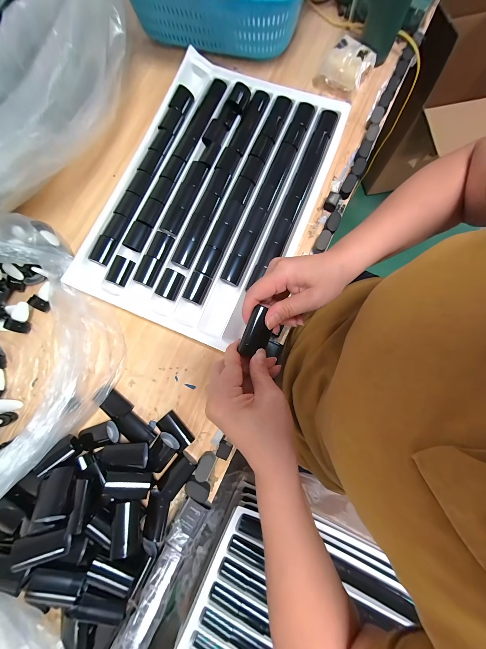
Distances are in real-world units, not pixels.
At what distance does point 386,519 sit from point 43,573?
0.42 m

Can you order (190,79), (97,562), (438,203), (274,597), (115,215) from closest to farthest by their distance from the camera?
(274,597), (438,203), (97,562), (115,215), (190,79)

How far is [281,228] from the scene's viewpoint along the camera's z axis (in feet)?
1.30

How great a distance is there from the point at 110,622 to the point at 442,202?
66.2cm

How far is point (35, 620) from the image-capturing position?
0.964ft

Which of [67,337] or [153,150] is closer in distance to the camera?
[67,337]

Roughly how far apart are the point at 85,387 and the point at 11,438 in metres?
0.15

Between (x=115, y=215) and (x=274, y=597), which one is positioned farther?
(x=115, y=215)

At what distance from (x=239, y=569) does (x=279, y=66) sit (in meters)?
1.01

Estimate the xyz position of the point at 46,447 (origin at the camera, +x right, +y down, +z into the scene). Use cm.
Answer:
(-27.4, 17.2, 32.7)

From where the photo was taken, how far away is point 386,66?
1.547 feet

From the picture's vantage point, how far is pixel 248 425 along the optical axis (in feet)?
0.66

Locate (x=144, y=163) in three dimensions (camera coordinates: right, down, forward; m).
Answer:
(-0.181, -0.295, 0.430)

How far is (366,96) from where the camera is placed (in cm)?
46.5

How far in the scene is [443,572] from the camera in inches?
4.81

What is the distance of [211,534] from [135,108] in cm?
101.3

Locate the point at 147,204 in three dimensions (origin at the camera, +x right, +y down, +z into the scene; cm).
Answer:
(-16.8, -21.1, 41.4)

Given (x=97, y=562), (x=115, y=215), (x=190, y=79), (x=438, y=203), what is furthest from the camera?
(x=190, y=79)

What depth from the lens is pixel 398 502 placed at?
14.6cm

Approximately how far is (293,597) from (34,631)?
0.34 metres

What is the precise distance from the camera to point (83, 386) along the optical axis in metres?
0.36

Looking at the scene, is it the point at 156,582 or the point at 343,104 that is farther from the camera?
the point at 343,104

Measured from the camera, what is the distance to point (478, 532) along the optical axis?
0.379ft
